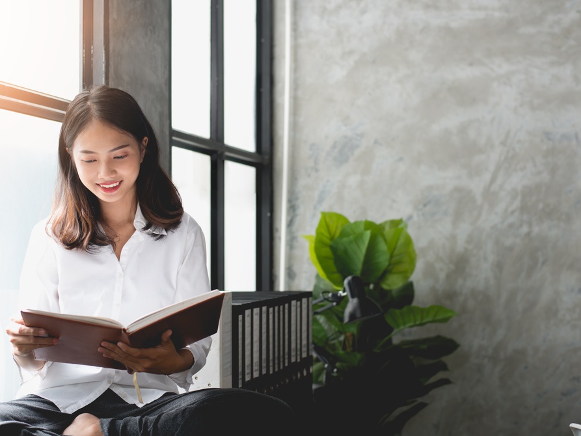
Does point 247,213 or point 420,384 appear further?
point 247,213

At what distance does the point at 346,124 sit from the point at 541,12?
42.1 inches

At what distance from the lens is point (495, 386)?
3.01 metres

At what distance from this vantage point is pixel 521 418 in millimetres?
2978

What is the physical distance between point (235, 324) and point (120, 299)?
0.43 meters

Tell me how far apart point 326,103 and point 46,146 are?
174 centimetres

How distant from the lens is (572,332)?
9.56 feet

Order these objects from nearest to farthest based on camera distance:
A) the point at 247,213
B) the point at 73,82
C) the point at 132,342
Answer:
the point at 132,342 < the point at 73,82 < the point at 247,213

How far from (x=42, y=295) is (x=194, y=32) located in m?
1.63

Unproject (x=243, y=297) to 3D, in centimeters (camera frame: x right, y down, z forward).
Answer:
(-16, 27, 208)

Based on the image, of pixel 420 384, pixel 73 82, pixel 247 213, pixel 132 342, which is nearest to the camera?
pixel 132 342

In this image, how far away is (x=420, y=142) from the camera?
124 inches

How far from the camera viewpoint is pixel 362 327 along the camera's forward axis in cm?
273

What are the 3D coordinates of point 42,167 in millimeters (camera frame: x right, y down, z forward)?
(-776, -158, 1910)

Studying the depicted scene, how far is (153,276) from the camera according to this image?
153cm

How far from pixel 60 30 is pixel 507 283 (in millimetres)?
2258

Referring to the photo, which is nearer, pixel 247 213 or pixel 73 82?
pixel 73 82

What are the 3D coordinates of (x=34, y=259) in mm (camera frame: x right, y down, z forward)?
(-629, 102, 1500)

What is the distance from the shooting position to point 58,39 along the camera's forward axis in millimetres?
1982

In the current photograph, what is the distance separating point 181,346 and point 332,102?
7.23ft

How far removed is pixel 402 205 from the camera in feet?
10.4

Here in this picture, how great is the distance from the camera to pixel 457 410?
3.05 m

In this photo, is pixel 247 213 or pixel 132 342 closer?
pixel 132 342
